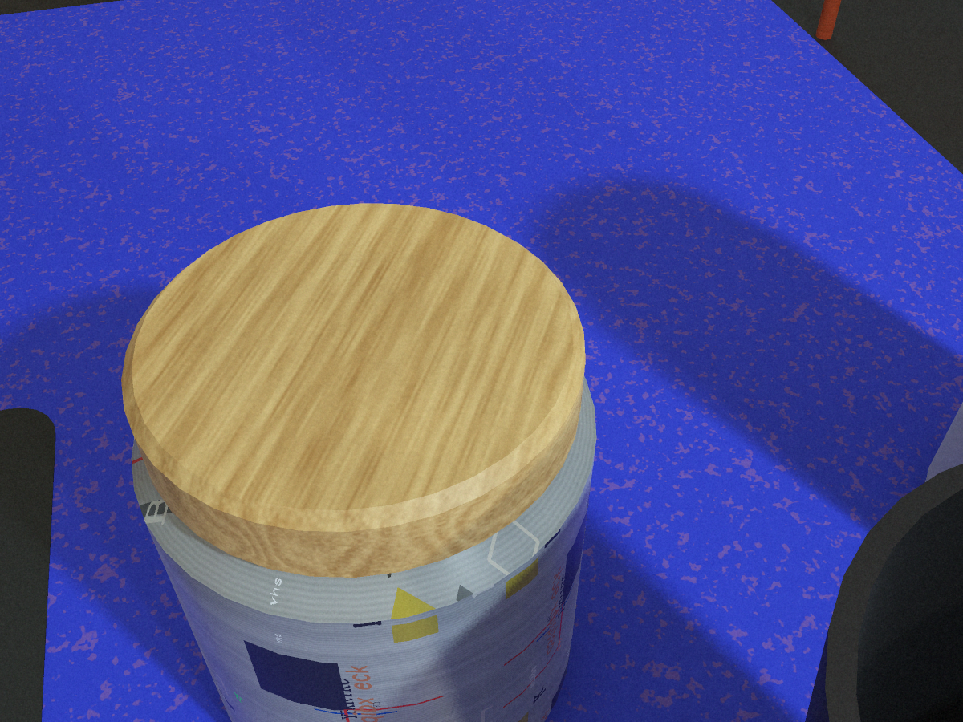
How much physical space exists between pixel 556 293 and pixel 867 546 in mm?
66

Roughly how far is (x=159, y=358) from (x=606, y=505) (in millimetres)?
132

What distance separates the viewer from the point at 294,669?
14.9cm

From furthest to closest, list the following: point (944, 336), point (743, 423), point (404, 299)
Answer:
point (944, 336), point (743, 423), point (404, 299)

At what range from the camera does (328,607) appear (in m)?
0.137

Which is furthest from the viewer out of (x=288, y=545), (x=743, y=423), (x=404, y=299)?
(x=743, y=423)

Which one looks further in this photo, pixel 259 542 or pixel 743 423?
pixel 743 423

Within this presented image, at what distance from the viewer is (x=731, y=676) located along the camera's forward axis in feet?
0.694

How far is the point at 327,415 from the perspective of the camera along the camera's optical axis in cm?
13.8

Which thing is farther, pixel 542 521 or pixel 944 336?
pixel 944 336

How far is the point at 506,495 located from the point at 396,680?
1.52 inches

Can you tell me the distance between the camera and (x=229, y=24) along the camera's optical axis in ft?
1.409

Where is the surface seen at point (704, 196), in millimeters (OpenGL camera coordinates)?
(78, 57, -337)

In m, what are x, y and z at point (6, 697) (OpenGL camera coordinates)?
(-0.103, -0.073, -0.209)

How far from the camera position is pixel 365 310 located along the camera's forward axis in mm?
154

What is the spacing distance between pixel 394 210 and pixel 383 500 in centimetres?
6.4

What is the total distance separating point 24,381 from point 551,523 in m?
0.191

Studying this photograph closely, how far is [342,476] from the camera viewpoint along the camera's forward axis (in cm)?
13.0

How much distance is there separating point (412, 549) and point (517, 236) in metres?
0.202

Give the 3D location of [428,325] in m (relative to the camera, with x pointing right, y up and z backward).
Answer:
(-0.008, 0.006, -0.151)

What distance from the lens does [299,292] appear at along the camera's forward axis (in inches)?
6.18

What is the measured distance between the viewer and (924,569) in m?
0.121

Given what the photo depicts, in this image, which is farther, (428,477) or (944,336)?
(944,336)
